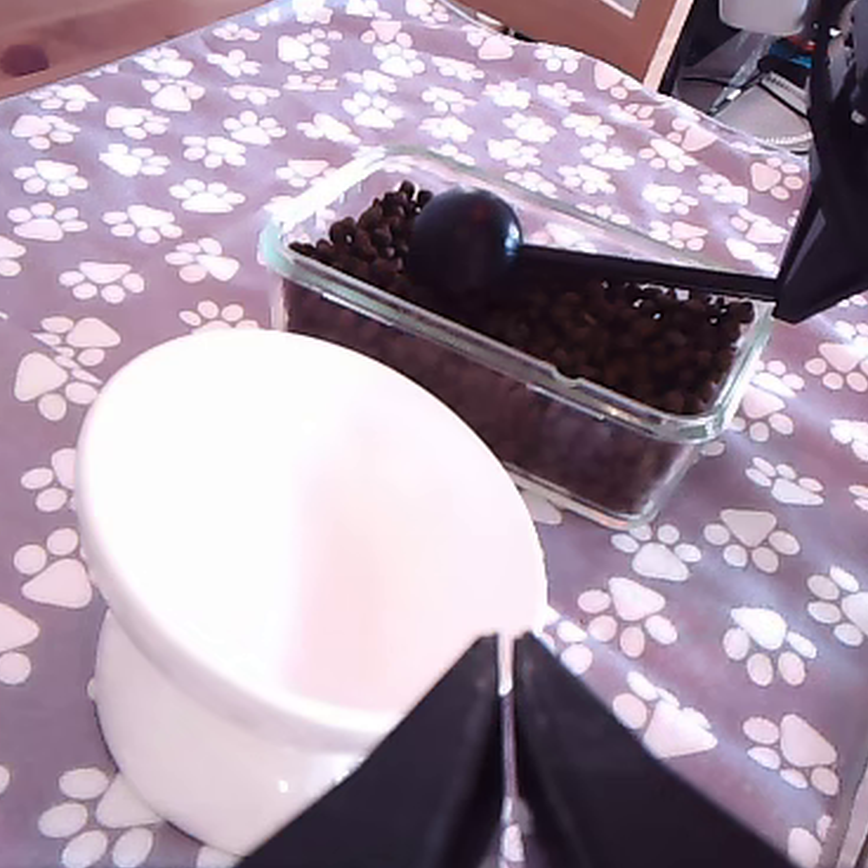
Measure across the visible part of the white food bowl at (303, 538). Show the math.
Physical size ≈ 12.8 cm
Edges: (95, 682), (442, 405)
Size in the image = √((442 - 95)² + (682 - 405)²) = 444 px
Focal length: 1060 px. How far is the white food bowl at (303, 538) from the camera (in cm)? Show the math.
Distance from the camera = focal length · physical size / size in the image = 1060 · 12.8 / 444 = 30.6 cm
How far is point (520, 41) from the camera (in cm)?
75.9
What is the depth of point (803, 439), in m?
0.465
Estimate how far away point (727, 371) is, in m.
0.408
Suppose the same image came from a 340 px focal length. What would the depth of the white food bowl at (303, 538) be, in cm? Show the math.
Distance from the camera = focal length · physical size / size in the image = 340 · 12.8 / 444 = 9.8 cm
